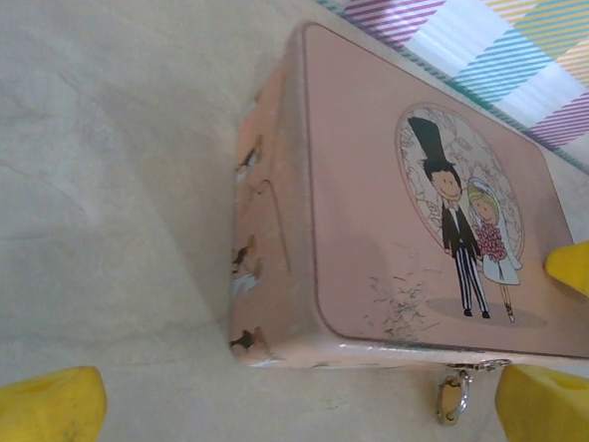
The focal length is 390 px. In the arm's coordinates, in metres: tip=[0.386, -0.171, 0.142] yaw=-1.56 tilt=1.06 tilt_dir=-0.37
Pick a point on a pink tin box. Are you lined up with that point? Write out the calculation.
Pink tin box: pixel (400, 221)
Where the gripper would land if it went straight down: (156, 417)
Gap right in the picture ~ 0.079 m
Gap up in the picture ~ 0.085 m
Picture right, in the arm's axes = (cos(yaw), sin(yaw)) = (cos(-1.56), sin(-1.56)) = (0.011, -1.000)
Picture up, in the arm's axes = (-sin(yaw), cos(yaw)) = (1.000, 0.011)
Move = gap right * picture right + gap up * picture up = 0.079 * (0.011, -1.000) + 0.085 * (1.000, 0.011) = (0.086, -0.078) m
Goal = tip + move = (0.386, -0.171) + (0.086, -0.078) = (0.472, -0.249) m
Distance to move = sqrt(0.086**2 + (-0.078)**2) = 0.116 m
Lined up (within 0.02 m)? 0.116 >= 0.02, so no
